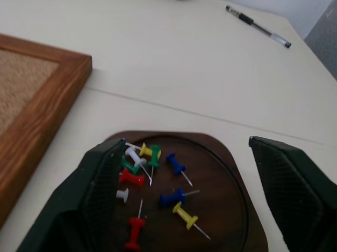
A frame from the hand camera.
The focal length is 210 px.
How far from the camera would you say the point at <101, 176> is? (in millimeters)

68 millimeters

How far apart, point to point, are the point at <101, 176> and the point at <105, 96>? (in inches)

4.9 inches

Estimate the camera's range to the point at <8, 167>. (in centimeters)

11.1 centimeters

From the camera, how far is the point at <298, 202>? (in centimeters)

6.6 centimeters

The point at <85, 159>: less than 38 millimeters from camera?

nope

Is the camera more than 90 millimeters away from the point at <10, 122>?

yep

